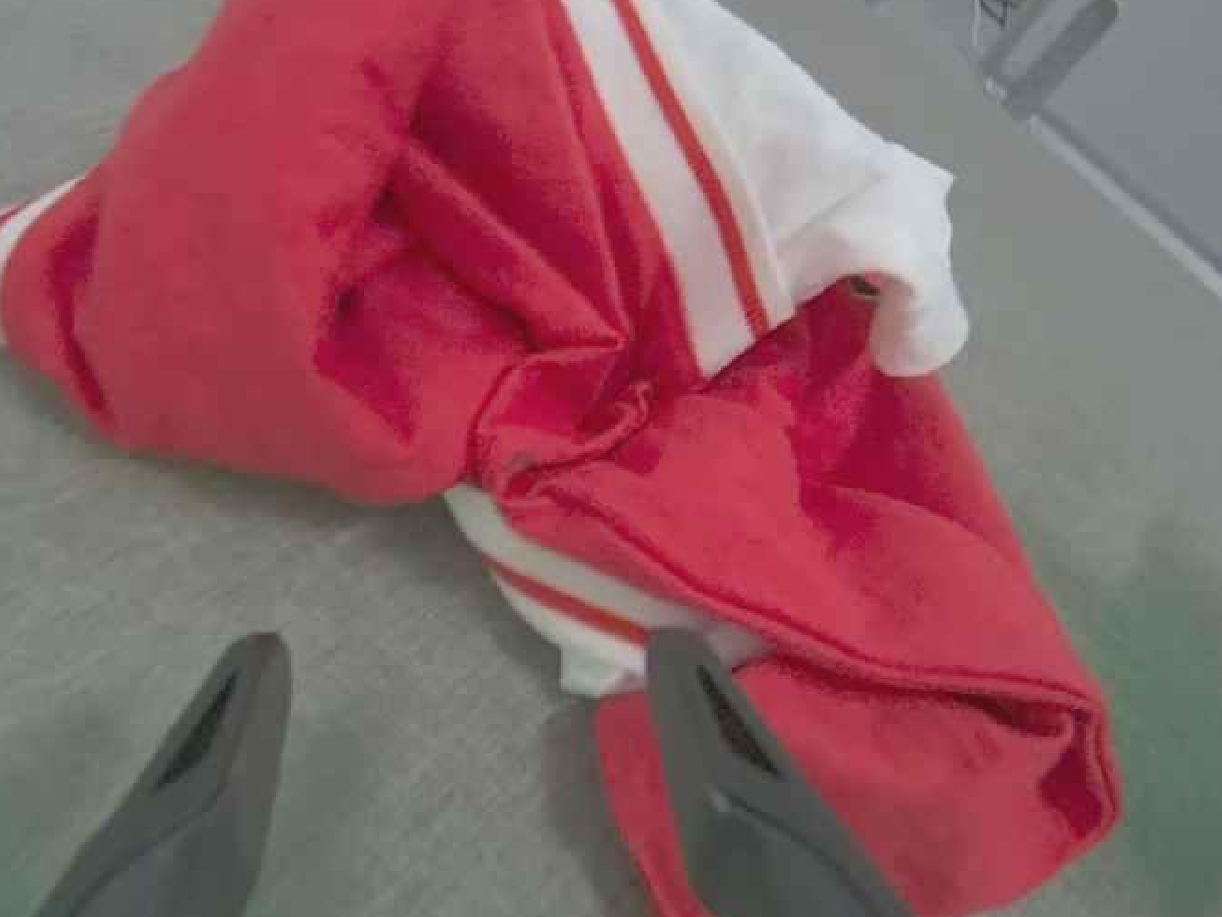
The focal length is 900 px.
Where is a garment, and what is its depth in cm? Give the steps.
Position in the image: (470, 249)
Edge pixels: (218, 16), (1071, 857)
Span in pixels = √((1071 - 218)² + (857 - 16)²) = 1198 px
True span ≈ 20.8 cm
Distance from the camera = focal length × true span / span in pixels = 900 × 20.8 / 1198 = 15.6 cm
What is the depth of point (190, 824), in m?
0.077
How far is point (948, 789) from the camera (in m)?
0.152
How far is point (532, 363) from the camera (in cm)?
16.3
